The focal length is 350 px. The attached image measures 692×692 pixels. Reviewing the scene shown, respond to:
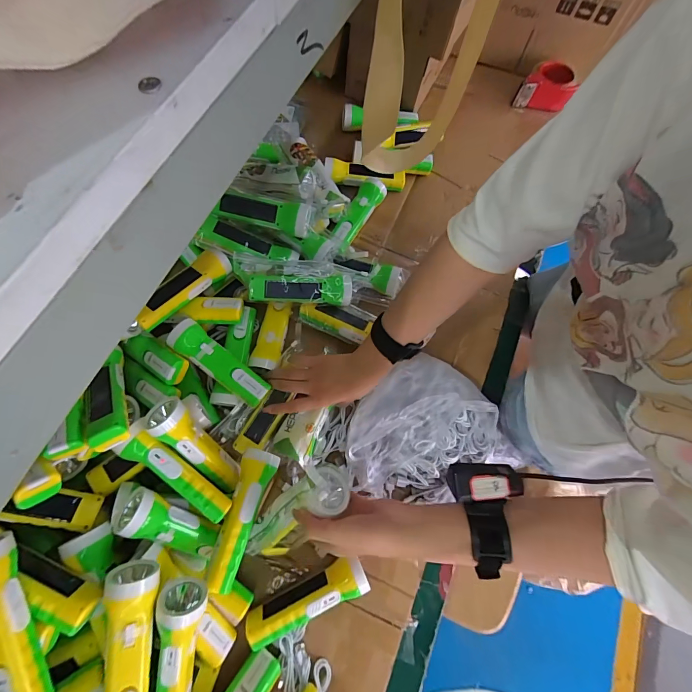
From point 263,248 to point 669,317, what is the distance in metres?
0.51

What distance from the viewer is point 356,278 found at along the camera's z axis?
0.61m

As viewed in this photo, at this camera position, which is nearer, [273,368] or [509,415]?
[273,368]

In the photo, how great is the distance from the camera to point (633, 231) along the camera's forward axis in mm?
238

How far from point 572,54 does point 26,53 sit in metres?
1.06

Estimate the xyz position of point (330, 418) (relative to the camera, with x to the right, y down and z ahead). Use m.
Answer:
(-0.027, 0.117, 0.586)

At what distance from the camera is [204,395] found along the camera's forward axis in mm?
565

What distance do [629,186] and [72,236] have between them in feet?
0.98

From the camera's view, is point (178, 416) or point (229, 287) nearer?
point (178, 416)

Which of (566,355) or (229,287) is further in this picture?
(229,287)

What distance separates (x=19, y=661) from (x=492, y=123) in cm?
113.6

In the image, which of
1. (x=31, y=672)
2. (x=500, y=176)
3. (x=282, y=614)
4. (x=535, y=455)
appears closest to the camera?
(x=500, y=176)

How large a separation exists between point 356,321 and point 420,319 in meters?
0.20

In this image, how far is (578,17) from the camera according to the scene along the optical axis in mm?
728

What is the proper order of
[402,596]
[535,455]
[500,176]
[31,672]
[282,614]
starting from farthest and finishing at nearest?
1. [535,455]
2. [402,596]
3. [282,614]
4. [31,672]
5. [500,176]

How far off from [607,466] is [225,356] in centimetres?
52.6

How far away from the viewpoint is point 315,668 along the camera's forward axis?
50.6 cm

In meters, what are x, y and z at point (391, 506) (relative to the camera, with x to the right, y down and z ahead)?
(0.048, 0.175, 0.405)

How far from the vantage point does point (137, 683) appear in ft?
1.28

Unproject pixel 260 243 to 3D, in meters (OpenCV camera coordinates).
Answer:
(-0.146, -0.174, 0.578)

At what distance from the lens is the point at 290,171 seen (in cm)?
58.4

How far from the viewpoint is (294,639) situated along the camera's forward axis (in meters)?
0.50

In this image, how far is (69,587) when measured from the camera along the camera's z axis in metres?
0.39
